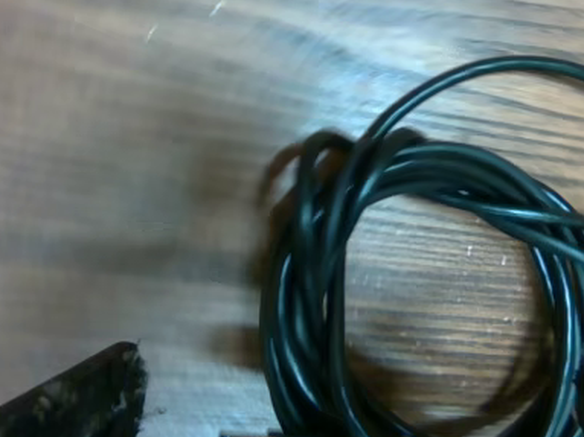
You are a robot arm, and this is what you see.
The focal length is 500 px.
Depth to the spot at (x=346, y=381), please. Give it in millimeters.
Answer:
About 140 millimeters
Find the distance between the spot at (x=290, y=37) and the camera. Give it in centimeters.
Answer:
About 14.3 centimeters
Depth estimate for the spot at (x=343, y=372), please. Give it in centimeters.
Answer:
About 13.9 centimeters
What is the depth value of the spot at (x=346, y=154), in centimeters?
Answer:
About 14.6 centimeters
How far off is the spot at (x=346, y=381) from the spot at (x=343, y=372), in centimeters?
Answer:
About 0.3 centimeters
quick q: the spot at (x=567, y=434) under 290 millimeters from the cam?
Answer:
Yes
